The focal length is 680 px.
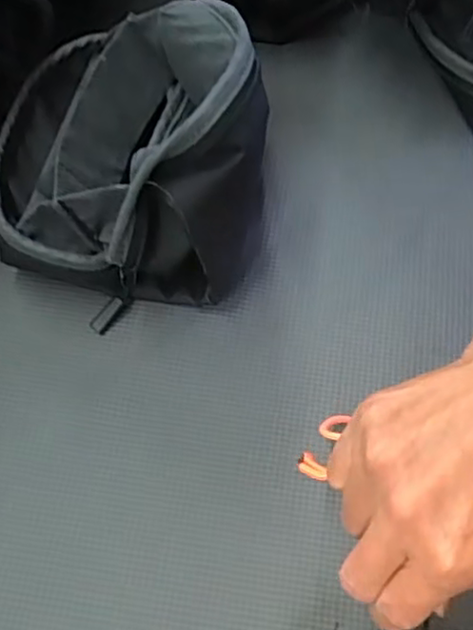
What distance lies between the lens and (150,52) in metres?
0.431

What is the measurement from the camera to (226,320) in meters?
0.411

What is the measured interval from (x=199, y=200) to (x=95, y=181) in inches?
3.49

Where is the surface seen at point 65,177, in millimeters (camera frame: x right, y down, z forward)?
(-96, -77, 386)

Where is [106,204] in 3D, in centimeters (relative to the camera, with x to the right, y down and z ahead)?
(-7.1, -6.0, 37.3)

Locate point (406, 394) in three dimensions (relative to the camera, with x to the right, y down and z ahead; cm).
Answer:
(6.1, 2.9, 24.4)

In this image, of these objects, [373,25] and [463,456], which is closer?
[463,456]

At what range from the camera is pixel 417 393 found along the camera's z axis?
24.3cm

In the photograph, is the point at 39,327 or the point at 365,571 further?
the point at 39,327

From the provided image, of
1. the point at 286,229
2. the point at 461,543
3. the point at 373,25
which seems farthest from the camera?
the point at 373,25

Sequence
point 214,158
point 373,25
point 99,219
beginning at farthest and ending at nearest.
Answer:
point 373,25 > point 99,219 > point 214,158

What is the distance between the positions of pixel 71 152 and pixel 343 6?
0.789 feet

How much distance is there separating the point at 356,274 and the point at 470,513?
235mm

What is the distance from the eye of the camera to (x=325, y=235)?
449mm

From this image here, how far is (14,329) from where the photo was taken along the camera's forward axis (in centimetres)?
40.9

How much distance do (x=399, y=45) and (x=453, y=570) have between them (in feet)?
1.308

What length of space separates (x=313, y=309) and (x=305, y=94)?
0.189m

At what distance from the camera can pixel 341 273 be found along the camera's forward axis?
43.6 centimetres

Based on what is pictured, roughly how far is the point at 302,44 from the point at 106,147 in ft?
0.673

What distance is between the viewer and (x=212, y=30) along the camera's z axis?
0.367m

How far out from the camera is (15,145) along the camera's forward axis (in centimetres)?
41.9

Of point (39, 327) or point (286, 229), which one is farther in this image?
point (286, 229)

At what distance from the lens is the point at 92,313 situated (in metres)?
0.414
